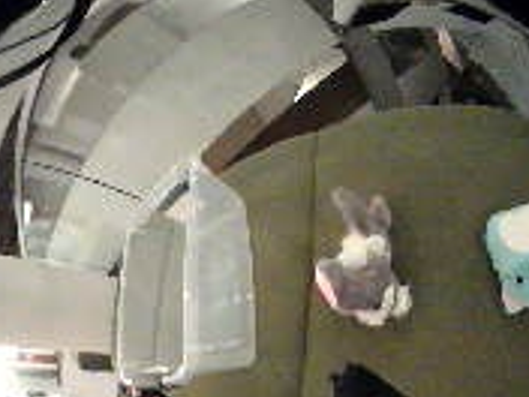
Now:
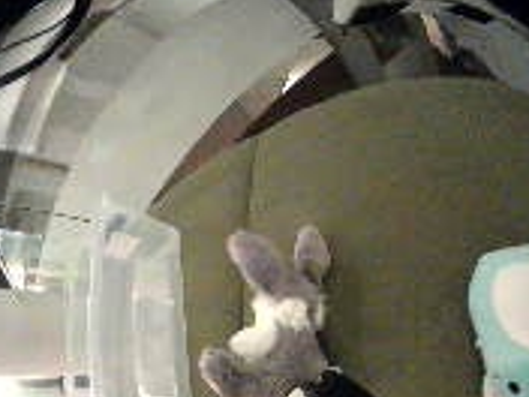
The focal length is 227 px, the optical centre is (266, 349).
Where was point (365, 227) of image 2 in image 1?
[413, 202]
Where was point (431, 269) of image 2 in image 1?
[458, 229]
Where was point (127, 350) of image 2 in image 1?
[213, 281]
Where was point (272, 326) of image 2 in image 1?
[364, 251]
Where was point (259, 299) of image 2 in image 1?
[352, 235]
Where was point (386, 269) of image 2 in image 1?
[430, 228]
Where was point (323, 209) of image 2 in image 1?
[381, 189]
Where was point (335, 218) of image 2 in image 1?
[391, 195]
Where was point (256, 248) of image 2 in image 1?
[352, 200]
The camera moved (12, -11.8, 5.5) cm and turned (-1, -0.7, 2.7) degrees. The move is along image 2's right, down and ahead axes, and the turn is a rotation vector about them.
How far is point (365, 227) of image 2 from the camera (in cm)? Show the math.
Same point in image 1: (413, 202)
Lens distortion: too large to triangulate
Depth ~ 22.1 cm
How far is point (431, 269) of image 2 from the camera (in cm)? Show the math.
Same point in image 1: (458, 229)
Lens distortion: too large to triangulate
Depth ~ 18.4 cm
